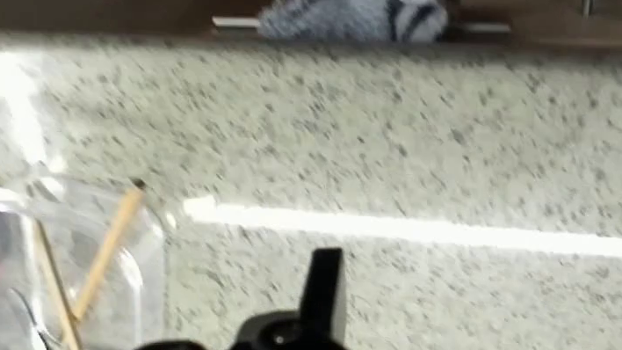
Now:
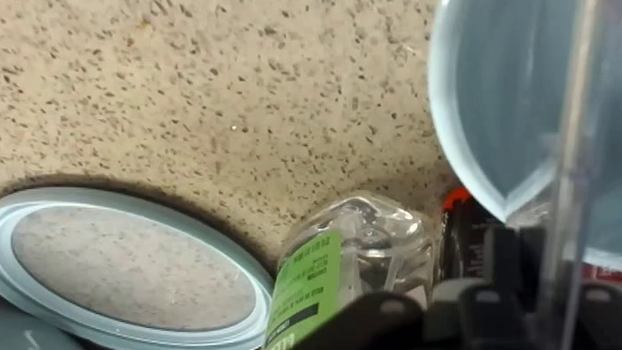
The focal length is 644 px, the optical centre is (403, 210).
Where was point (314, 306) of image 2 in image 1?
out of view
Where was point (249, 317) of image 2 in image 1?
out of view
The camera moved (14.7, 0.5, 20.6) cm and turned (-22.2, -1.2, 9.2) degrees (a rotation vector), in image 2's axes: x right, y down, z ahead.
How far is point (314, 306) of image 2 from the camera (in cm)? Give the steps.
Match in image 1: out of view, so can't triangulate
Estimated depth ≈ 29.4 cm
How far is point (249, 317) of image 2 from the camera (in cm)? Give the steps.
Match in image 1: out of view, so can't triangulate
Estimated depth ≈ 44.0 cm
